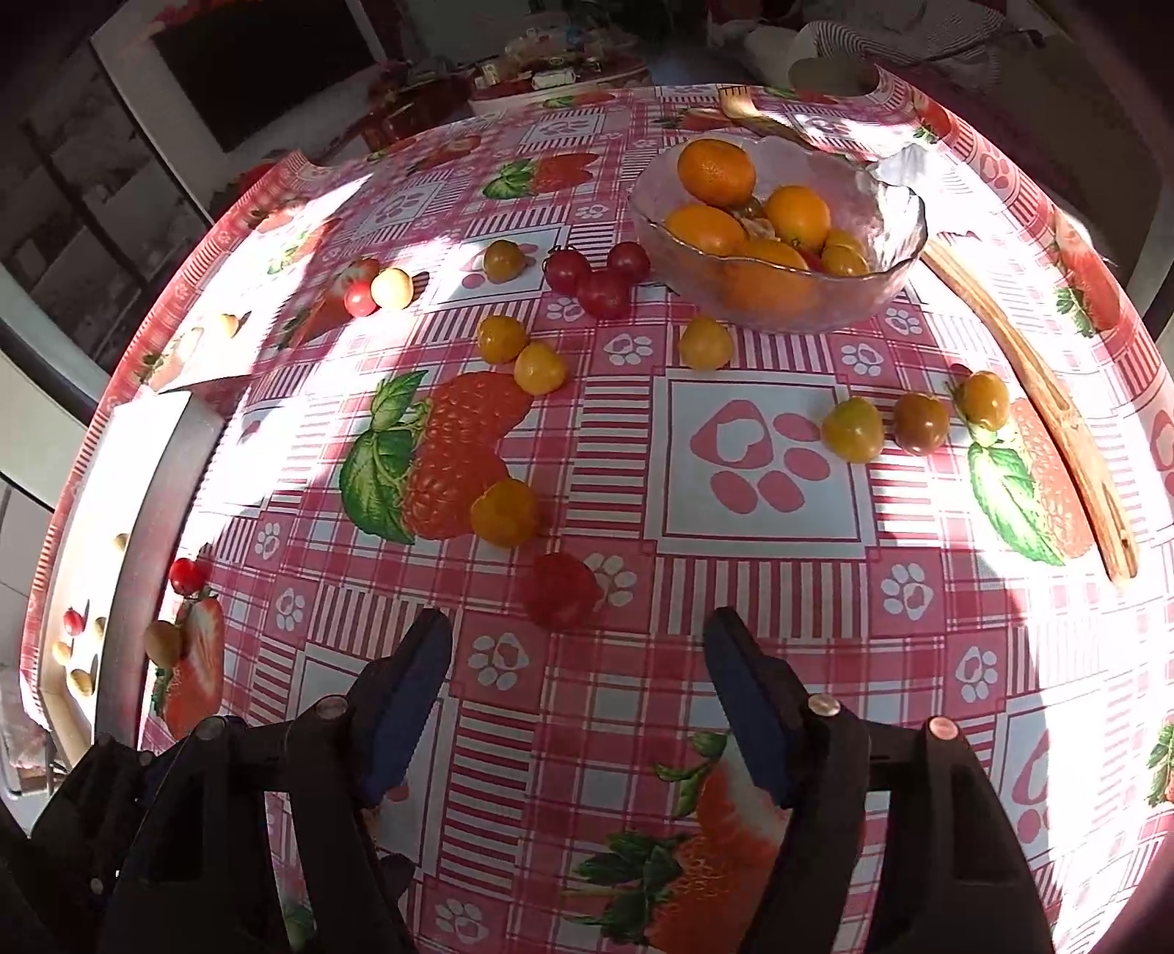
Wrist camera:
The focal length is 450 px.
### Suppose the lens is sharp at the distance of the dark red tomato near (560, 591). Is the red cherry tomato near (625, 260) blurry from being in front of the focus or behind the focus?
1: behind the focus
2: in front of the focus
1: behind the focus

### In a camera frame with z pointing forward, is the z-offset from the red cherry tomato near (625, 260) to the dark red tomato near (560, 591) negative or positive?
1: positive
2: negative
2: negative

